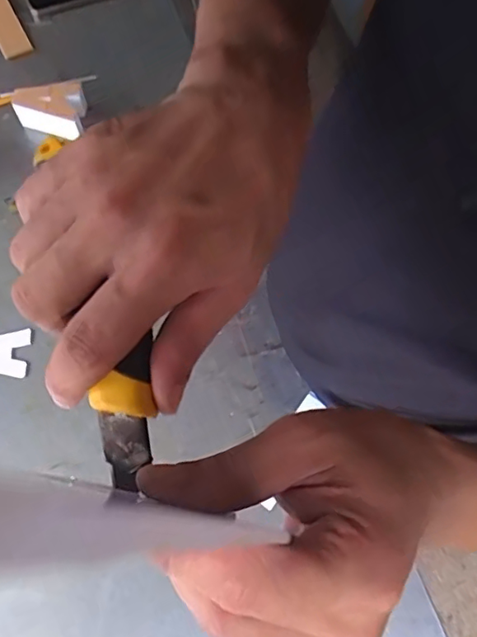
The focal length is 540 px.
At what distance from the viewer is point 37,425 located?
603mm

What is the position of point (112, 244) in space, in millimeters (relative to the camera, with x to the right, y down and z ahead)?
(-45, -26, 195)

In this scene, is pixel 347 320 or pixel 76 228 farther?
pixel 347 320

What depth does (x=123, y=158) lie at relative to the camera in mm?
205

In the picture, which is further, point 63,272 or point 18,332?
point 18,332

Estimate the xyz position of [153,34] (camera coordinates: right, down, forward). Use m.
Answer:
(-0.126, -0.420, 0.823)

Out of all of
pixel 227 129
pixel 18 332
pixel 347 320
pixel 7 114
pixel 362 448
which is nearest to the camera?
pixel 362 448

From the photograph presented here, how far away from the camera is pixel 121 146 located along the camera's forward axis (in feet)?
0.68

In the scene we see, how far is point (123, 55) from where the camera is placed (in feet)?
2.60

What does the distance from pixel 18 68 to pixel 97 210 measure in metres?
0.70

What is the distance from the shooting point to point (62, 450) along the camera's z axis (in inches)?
23.39

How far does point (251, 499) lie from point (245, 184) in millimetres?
115

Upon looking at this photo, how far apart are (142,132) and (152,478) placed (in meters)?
0.13

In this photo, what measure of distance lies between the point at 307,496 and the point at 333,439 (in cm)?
2.2

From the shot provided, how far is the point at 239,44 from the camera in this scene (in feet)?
0.79

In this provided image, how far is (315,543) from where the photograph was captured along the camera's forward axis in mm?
164

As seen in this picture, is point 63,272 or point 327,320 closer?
point 63,272

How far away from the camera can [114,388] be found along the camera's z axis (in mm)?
207

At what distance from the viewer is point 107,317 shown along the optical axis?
0.19 metres

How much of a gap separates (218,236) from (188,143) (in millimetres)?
39

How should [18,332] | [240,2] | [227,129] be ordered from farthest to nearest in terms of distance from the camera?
[18,332] > [240,2] > [227,129]

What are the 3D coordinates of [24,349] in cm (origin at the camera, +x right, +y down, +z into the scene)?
(-25.2, 3.7, 63.4)

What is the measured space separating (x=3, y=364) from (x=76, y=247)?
48.7cm
